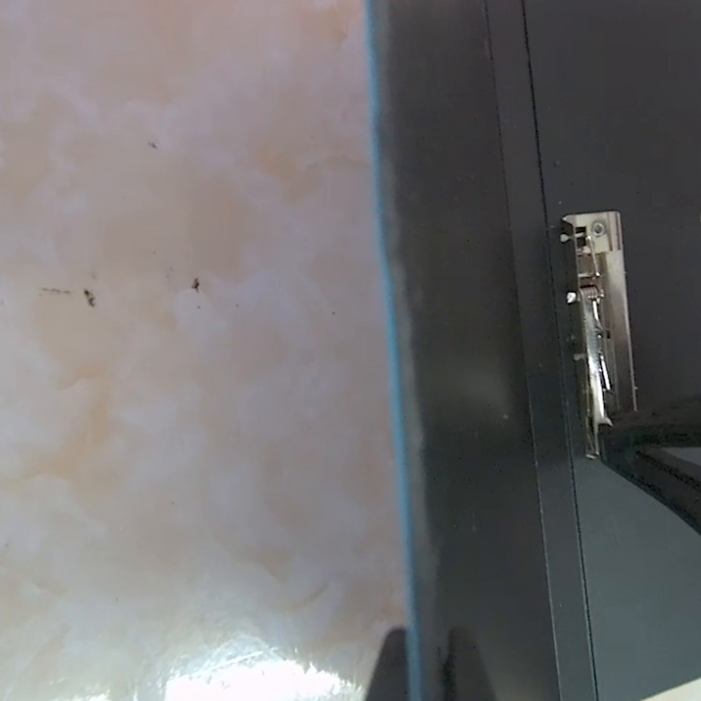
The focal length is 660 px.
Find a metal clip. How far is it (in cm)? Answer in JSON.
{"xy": [595, 246], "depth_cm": 28.5}
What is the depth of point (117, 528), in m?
0.223
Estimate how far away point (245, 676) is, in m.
0.235
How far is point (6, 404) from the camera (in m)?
0.213
